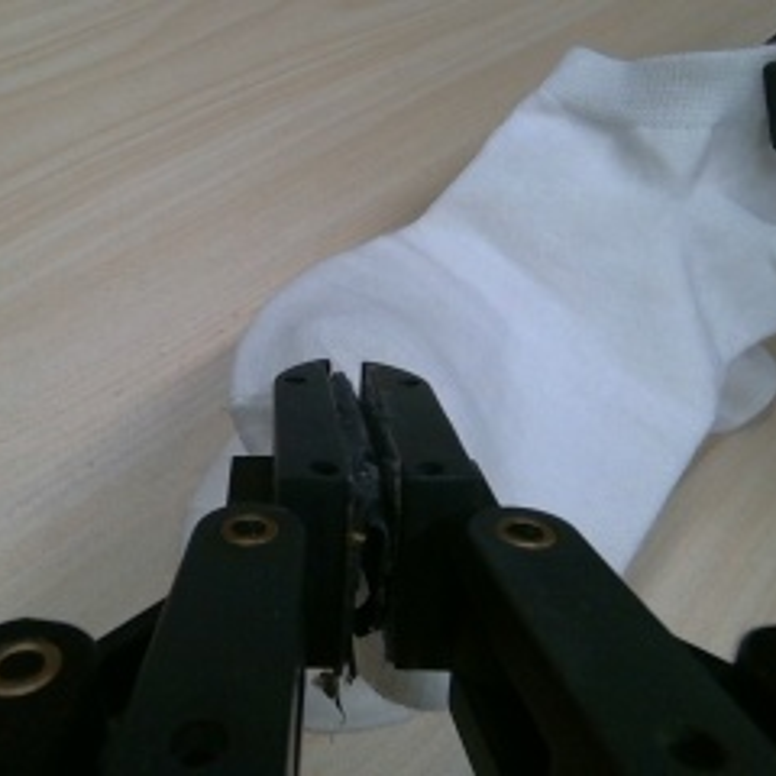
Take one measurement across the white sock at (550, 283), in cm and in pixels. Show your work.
Real size: about 8.2 cm
Edges: (464, 179), (690, 453)
Apparent size = sqrt((690 - 464)^2 + (453 - 179)^2) = 355 px
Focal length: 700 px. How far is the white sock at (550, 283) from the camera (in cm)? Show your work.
Depth = focal length * real size / apparent size = 700 * 8.2 / 355 = 16.2 cm
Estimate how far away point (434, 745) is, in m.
0.144
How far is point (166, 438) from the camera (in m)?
0.167
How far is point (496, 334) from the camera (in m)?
0.157
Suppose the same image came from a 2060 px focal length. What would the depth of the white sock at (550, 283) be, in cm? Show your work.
Depth = focal length * real size / apparent size = 2060 * 8.2 / 355 = 47.6 cm
